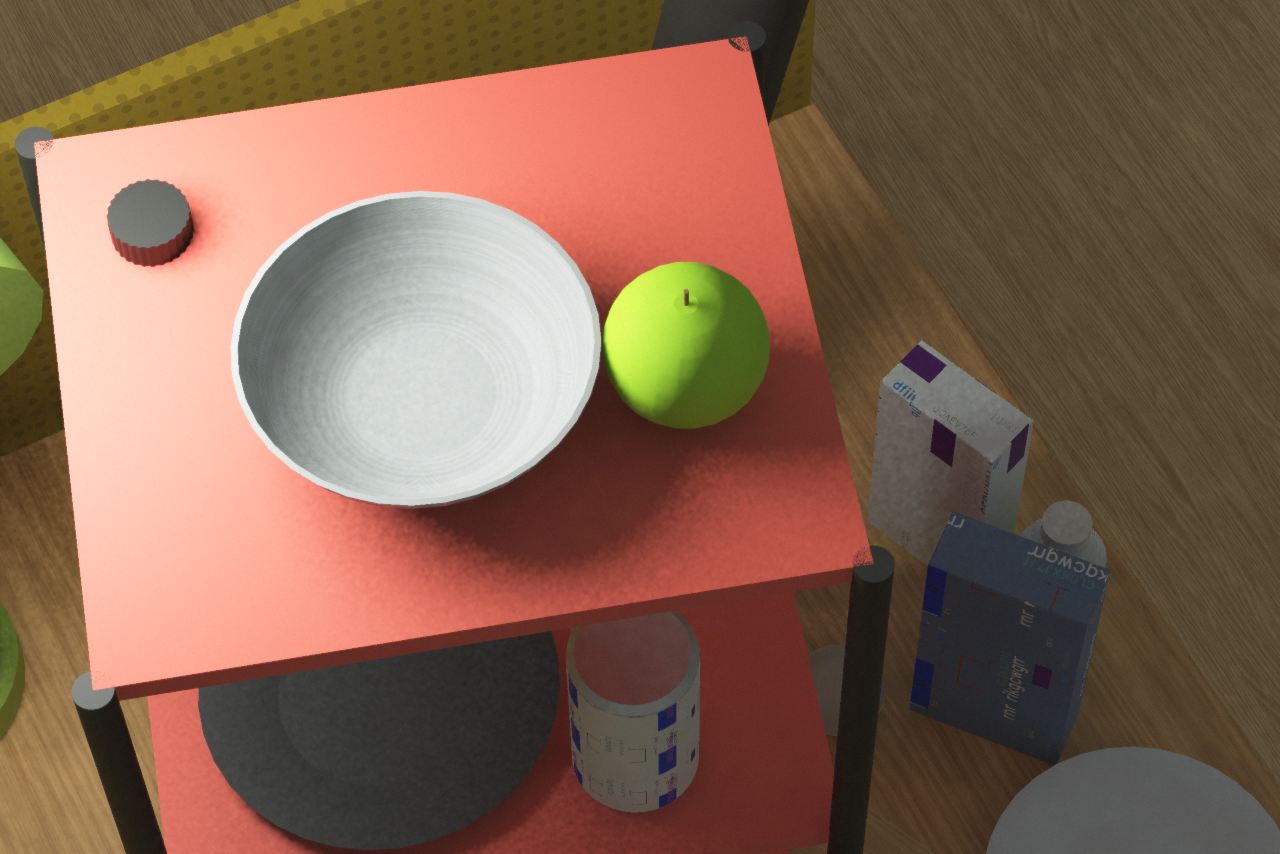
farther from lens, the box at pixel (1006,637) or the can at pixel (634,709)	The box
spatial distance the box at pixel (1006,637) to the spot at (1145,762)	0.5ft
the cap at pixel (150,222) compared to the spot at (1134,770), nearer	The cap at pixel (150,222)
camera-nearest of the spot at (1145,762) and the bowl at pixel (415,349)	The bowl at pixel (415,349)
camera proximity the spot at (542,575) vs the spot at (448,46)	The spot at (542,575)
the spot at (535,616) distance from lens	5.0ft
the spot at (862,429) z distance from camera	7.4ft
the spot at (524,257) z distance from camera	5.2ft
